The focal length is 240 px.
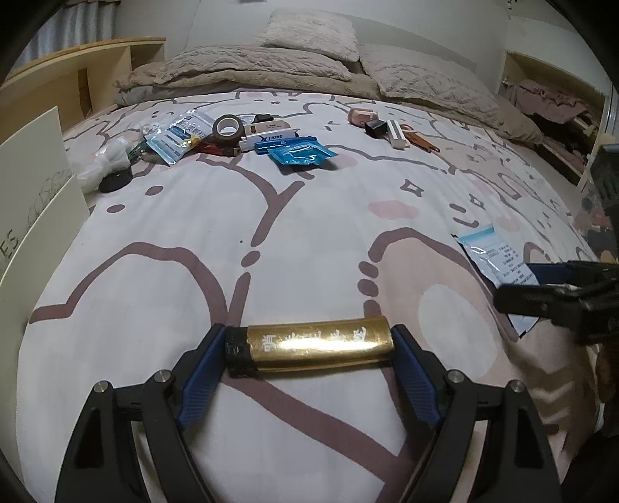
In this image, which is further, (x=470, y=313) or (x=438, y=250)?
(x=438, y=250)

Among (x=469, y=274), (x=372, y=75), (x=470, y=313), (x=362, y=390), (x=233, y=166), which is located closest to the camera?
(x=362, y=390)

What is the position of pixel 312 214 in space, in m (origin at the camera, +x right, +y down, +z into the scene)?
(0.004, -0.039, 0.178)

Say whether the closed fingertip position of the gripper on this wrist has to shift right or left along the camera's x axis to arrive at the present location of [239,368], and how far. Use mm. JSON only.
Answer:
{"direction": "left", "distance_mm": 29}

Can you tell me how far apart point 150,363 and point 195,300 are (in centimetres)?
4.3

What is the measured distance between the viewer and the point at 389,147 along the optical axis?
0.31m

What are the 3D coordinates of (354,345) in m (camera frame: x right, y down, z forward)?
(0.020, 0.035, 0.099)

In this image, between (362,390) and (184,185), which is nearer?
(362,390)

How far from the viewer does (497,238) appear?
16.9 cm

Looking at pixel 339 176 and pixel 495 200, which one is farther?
pixel 495 200

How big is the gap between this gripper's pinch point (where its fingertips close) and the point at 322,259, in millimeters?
43

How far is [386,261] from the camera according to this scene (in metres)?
0.15

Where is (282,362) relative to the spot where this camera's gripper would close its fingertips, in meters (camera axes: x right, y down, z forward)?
(-0.010, 0.006, -0.036)

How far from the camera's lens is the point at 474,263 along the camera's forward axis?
0.499 ft

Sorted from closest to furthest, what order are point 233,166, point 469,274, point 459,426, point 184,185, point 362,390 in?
1. point 459,426
2. point 362,390
3. point 469,274
4. point 184,185
5. point 233,166

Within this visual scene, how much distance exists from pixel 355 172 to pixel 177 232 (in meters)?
0.18

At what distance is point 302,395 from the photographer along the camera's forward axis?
0.298 ft

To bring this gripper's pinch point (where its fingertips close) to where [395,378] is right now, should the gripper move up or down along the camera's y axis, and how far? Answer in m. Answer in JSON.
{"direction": "down", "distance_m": 0.018}

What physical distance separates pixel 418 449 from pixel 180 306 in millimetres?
136

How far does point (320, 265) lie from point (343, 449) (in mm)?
101

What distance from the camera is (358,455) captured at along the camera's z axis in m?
0.07

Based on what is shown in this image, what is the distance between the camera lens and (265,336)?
0.329ft

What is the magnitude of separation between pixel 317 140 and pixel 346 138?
0.161 feet

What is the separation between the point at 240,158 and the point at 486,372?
30.0 centimetres

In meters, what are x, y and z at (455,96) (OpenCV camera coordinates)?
(0.590, -0.671, 0.626)

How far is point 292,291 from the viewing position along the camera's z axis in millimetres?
129

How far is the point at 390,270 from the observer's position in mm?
143
